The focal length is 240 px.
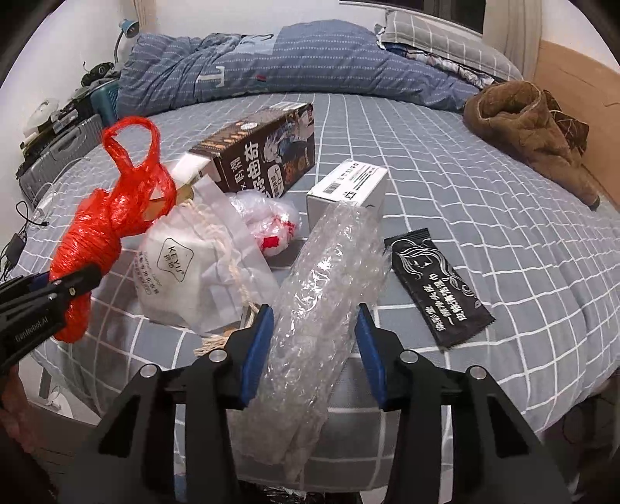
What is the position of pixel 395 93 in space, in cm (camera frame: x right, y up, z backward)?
(27.8, 55.7, -66.5)

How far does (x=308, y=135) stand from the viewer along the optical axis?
26.9 centimetres

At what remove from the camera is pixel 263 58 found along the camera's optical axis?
0.603m

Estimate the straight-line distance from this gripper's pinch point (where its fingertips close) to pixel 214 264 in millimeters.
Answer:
79

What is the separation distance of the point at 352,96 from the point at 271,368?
84.6 centimetres

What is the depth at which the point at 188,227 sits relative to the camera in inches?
5.55

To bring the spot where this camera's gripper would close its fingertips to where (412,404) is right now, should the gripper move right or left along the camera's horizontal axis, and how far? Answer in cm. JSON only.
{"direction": "right", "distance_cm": 2.6}

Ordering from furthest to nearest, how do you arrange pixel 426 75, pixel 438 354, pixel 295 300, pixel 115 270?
pixel 426 75 → pixel 115 270 → pixel 438 354 → pixel 295 300

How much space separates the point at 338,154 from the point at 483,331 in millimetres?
308

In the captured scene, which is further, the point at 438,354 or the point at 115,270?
the point at 115,270

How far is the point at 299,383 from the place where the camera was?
0.096 meters

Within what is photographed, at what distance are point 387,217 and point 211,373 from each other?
8.87 inches

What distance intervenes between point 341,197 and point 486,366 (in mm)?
173

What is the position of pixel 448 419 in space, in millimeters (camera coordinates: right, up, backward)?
(89, -112, -112)

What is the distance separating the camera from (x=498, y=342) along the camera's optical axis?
15.1 centimetres

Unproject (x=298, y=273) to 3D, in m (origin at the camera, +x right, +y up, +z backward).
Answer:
(-0.009, -0.010, -0.122)

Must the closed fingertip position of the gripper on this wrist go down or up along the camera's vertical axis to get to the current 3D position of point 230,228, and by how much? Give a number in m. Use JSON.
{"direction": "up", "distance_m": 0.053}

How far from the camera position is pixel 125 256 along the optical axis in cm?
20.6

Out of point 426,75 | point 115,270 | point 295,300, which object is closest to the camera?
point 295,300

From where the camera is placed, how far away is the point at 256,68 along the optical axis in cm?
62.4

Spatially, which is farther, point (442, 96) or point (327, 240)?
point (442, 96)

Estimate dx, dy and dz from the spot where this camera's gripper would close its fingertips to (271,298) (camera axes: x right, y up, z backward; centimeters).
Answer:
(-3.1, 0.5, -3.0)

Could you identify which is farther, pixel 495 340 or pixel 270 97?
pixel 270 97

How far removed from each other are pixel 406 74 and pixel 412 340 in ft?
2.803

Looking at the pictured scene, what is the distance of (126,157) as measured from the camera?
0.141 meters

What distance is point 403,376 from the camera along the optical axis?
0.222 feet

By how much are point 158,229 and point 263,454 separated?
0.156 metres
